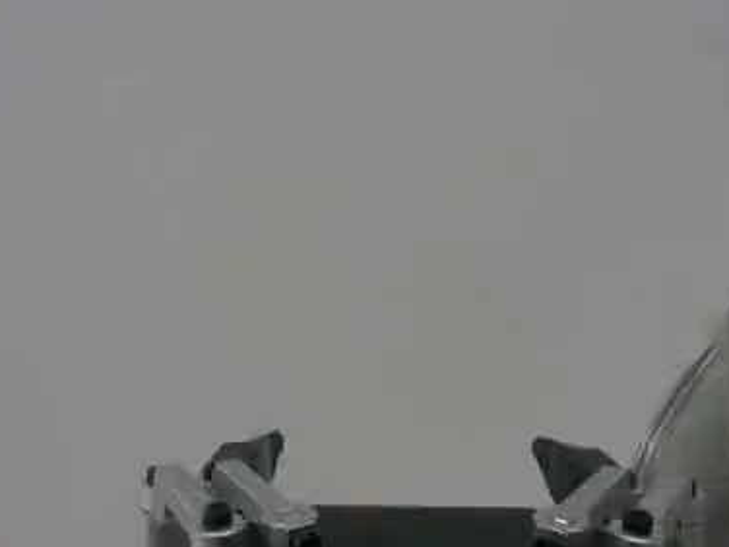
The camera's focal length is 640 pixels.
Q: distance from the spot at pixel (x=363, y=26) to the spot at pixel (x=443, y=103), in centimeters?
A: 9.2 cm
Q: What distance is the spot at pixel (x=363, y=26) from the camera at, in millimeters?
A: 523 mm
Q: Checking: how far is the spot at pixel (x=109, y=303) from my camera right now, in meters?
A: 0.544 m
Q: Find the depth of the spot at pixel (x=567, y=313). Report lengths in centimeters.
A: 49.1 cm
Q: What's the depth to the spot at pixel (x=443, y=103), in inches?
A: 20.1 in
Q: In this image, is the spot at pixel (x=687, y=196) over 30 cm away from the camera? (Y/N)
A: Y
